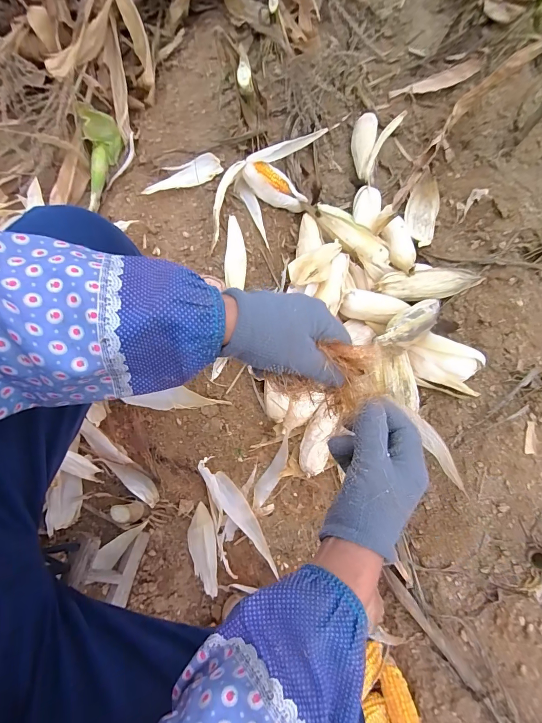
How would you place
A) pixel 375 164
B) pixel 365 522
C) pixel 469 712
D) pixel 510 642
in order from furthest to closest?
1. pixel 375 164
2. pixel 510 642
3. pixel 469 712
4. pixel 365 522

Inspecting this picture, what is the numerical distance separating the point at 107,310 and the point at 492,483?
0.733 m

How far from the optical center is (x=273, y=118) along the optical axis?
0.942 metres

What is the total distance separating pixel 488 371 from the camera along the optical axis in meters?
0.735

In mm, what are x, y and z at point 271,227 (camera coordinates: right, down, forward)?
(-3, -308, 851)

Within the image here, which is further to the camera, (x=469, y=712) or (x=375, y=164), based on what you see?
(x=375, y=164)

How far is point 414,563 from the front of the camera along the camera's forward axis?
2.056 ft

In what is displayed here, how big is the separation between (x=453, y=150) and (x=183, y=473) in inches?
42.23

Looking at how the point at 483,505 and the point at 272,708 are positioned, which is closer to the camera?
the point at 272,708

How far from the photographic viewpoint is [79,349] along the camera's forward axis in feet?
0.724

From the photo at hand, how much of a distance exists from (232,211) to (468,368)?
61.1 centimetres

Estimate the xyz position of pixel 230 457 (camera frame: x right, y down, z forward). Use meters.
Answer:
(-0.083, 0.194, 0.678)

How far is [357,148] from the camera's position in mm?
968

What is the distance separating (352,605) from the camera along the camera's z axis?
22.2cm

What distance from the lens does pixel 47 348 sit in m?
0.212

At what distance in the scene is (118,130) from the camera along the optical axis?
942 millimetres

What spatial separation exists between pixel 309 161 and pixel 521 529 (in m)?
0.944

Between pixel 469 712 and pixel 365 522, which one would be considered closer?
pixel 365 522

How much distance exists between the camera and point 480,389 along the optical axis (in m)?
0.722

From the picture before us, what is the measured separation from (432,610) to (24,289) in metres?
0.759

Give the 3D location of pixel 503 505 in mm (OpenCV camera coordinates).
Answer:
(425, 270, 643)

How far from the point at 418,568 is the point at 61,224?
0.741 metres

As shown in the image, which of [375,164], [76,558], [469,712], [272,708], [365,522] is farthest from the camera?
[375,164]
